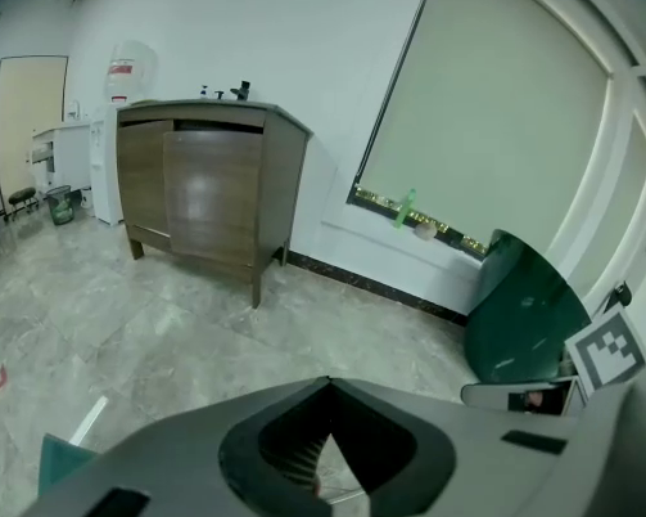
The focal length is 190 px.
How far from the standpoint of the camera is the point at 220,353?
0.593 meters

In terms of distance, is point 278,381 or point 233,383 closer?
point 233,383

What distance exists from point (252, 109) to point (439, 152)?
1.004 meters

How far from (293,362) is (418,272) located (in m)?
0.885

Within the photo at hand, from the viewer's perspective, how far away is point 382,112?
93.7 centimetres

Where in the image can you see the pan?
(64,463)

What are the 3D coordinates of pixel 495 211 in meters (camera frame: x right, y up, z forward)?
(1.113, 0.337, 1.011)

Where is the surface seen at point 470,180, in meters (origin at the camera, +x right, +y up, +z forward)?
(0.883, 0.495, 0.979)

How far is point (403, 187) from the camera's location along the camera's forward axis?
1086mm

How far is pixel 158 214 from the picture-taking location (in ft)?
2.280

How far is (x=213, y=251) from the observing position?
27.78 inches

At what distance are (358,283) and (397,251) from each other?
31.7cm

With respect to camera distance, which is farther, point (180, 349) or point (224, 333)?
point (224, 333)

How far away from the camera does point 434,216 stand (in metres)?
1.115

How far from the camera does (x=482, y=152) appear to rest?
0.896m

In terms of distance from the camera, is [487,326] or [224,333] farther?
[487,326]

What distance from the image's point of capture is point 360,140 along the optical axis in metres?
0.884

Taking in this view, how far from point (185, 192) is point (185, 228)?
141 mm
